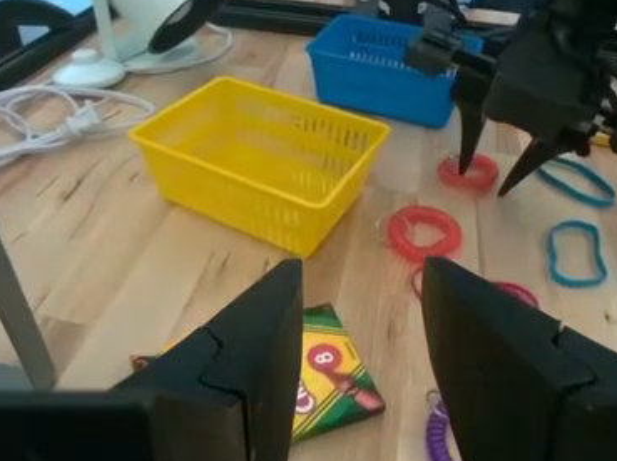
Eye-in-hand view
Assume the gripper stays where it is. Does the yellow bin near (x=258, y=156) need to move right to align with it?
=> yes
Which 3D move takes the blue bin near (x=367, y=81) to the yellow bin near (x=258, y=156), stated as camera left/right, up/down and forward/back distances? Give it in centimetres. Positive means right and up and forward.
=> (-9.5, -7.3, -5.6)
